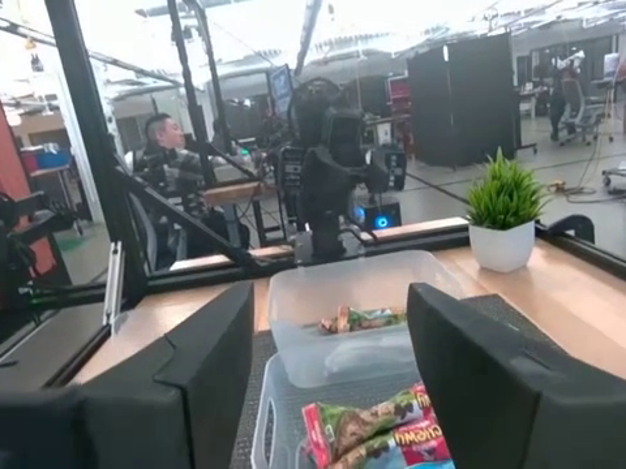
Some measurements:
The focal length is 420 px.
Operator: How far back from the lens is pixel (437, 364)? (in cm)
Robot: 9.6 centimeters
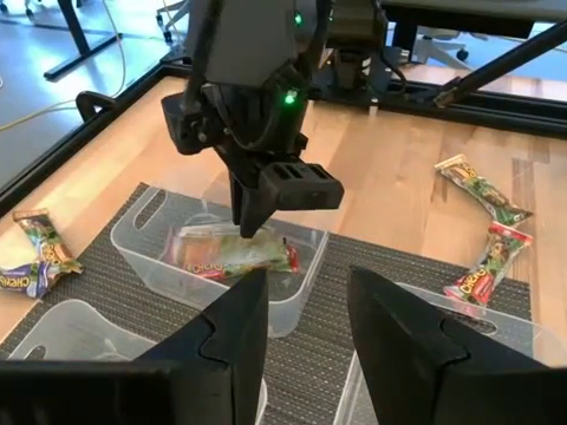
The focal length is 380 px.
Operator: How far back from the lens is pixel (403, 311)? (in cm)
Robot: 7.7 centimeters
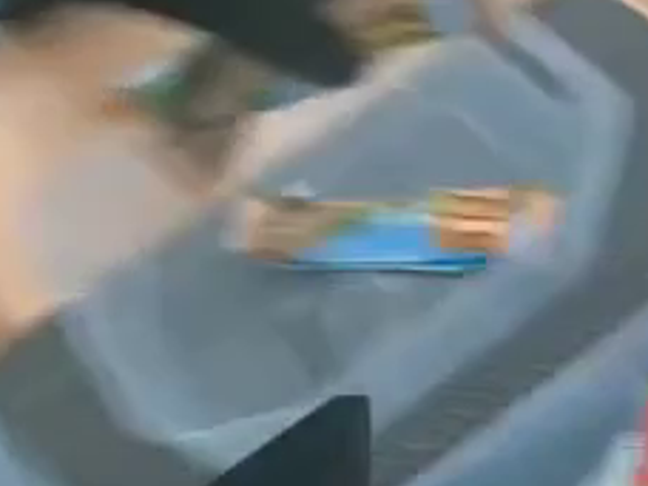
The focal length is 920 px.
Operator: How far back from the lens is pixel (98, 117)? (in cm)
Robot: 50.3 centimeters
